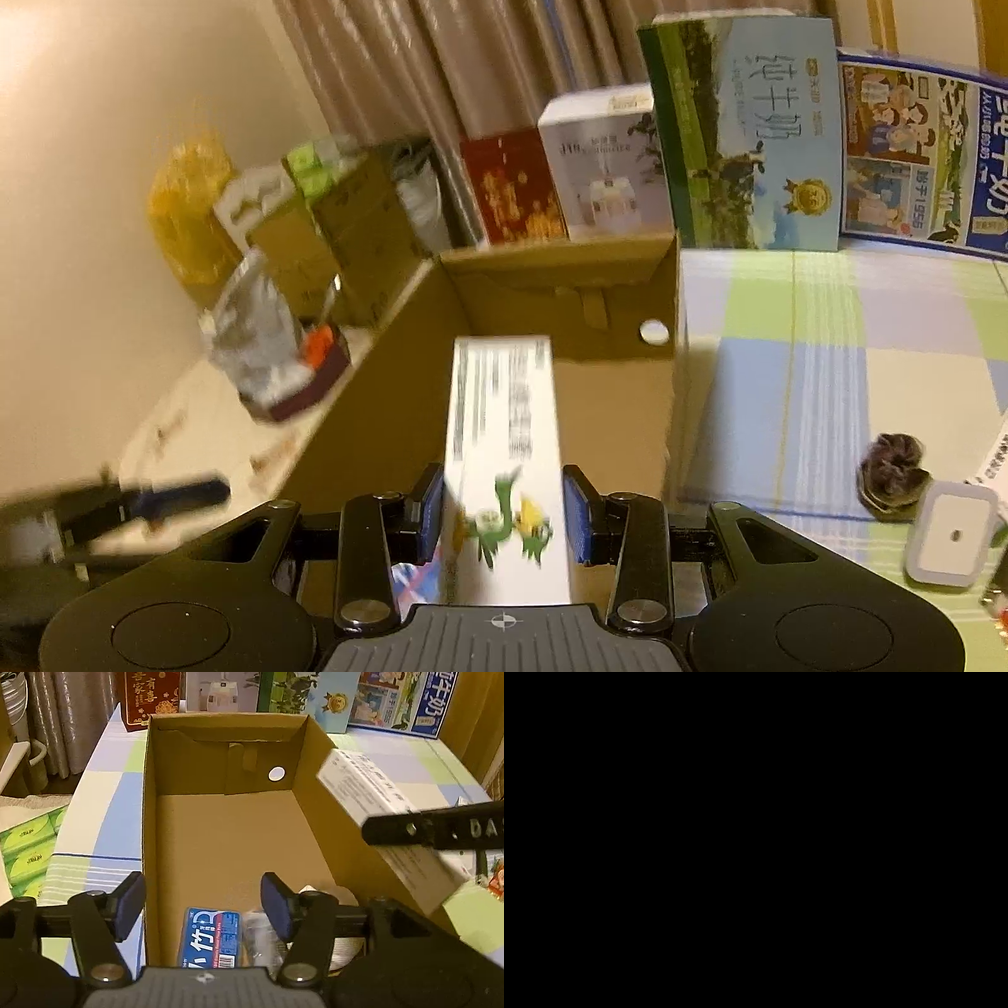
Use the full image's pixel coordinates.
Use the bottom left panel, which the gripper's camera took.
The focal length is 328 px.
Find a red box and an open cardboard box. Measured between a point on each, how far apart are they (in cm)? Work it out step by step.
Red box: at (152, 684), depth ≈ 56.1 cm
Open cardboard box: at (226, 828), depth ≈ 42.5 cm
Difference in the image plane ≈ 27.5 cm
Depth difference = 56.1 − 42.5 = 13.6 cm
Straight-line distance = √(difference in the image plane² + depth difference²) = √(27.5² + 13.6²) = 30.7 cm
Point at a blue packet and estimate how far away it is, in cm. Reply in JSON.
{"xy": [211, 936], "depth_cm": 27.3}
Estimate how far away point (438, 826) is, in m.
0.115
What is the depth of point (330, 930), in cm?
7.7
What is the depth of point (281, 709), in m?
0.604
